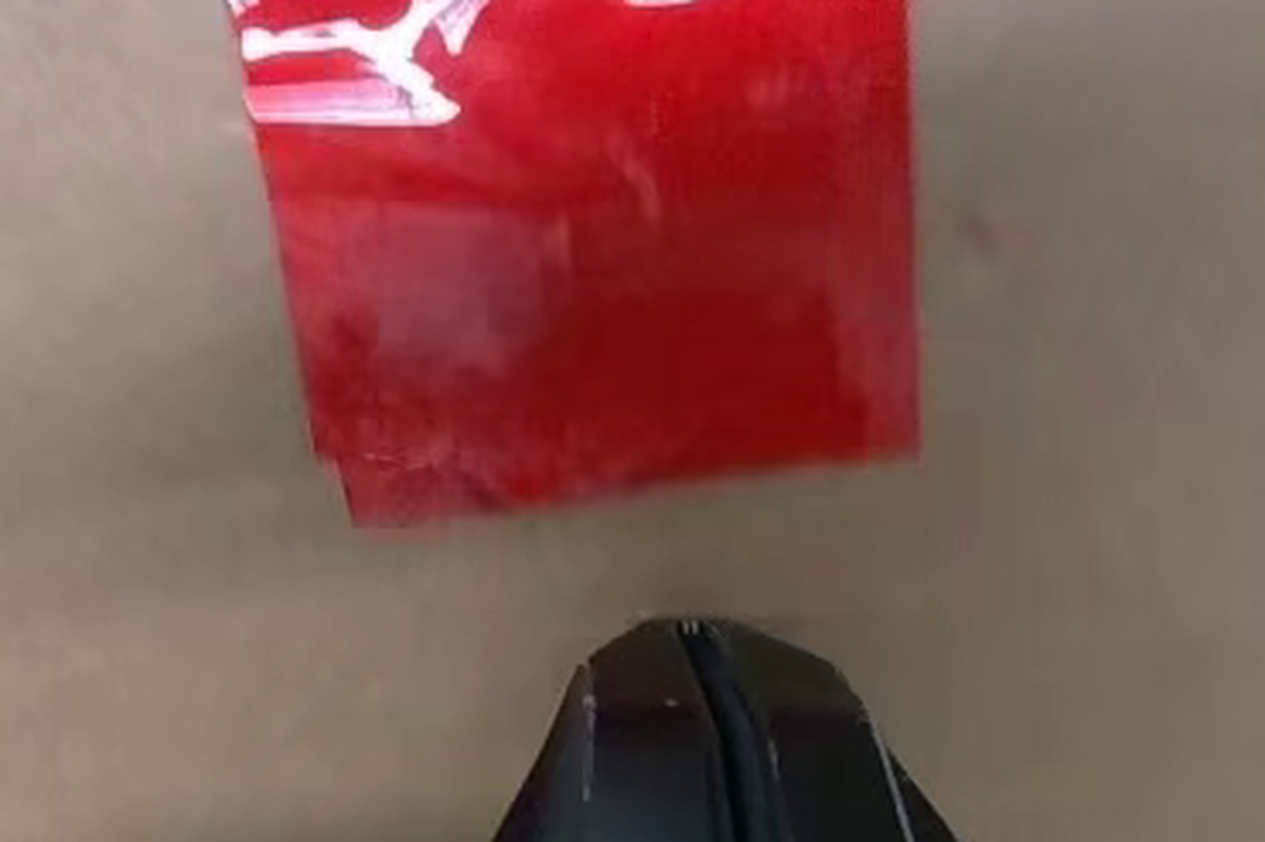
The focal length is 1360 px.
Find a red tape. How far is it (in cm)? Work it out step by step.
Position in the image: (567, 192)
Opposite edges: (273, 220), (913, 181)
Size in pixels = √((913 − 273)² + (220 − 181)²) = 641 px
True size ≈ 4.1 cm
Distance = focal length × true size ÷ size in pixels = 1360 × 4.1 ÷ 641 = 8.7 cm
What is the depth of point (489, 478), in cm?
9.3
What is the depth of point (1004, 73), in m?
0.084
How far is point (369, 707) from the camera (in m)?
0.097
